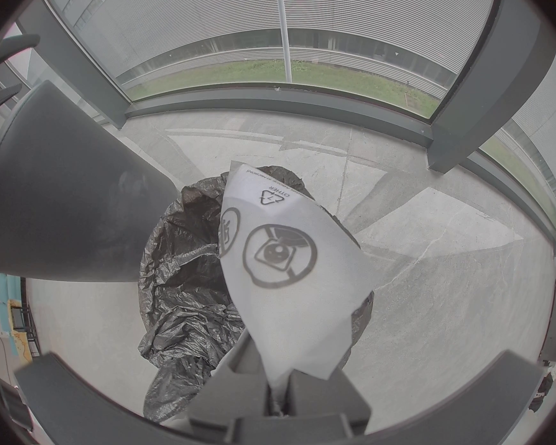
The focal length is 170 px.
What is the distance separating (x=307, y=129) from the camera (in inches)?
17.46

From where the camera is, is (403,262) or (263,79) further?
(263,79)

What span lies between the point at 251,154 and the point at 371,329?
536 millimetres

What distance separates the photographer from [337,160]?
0.41 m

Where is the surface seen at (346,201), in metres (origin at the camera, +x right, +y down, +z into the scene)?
(0.165, -0.051, 0.382)

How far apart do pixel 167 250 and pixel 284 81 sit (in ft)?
1.88

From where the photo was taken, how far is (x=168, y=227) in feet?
0.52

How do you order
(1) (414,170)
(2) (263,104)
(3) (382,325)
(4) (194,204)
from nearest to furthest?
(4) (194,204)
(3) (382,325)
(1) (414,170)
(2) (263,104)

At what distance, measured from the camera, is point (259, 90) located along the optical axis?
1.488 feet

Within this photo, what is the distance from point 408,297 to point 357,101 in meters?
0.55

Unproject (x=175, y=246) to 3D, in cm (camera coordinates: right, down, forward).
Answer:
(-11.6, 2.7, 16.9)

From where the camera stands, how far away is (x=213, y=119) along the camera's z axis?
50.2 centimetres

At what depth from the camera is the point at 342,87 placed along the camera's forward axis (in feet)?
1.35

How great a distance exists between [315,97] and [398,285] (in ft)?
1.81

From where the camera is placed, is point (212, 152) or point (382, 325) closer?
point (382, 325)

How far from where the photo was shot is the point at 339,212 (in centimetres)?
37.8

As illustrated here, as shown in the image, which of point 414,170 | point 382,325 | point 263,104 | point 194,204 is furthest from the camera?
point 263,104

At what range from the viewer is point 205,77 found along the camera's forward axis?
0.46 m

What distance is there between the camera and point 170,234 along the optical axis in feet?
0.53

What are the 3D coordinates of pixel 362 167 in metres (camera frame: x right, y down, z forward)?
(0.222, -0.144, 0.397)

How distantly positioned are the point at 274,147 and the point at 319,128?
0.14 m

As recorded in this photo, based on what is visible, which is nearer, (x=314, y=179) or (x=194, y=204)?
(x=194, y=204)

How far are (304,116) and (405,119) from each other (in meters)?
0.31
